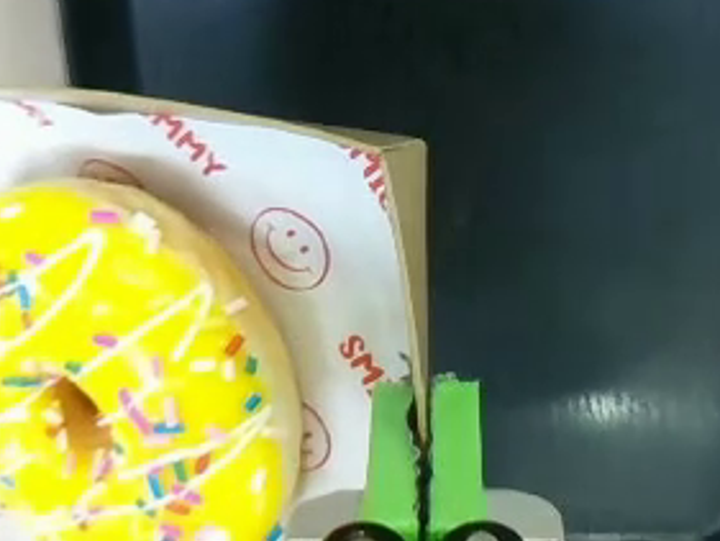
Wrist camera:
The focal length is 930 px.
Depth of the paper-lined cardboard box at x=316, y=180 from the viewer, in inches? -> 5.8 inches
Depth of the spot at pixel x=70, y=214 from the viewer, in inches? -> 6.1 inches
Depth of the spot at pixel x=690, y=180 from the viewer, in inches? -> 12.9 inches
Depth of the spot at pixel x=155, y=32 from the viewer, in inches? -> 13.1 inches
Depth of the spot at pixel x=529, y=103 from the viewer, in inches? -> 12.8 inches
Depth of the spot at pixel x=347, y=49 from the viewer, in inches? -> 12.8 inches
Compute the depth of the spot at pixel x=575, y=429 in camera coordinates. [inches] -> 15.2 inches
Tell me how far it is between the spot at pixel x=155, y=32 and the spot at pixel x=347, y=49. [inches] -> 2.9 inches
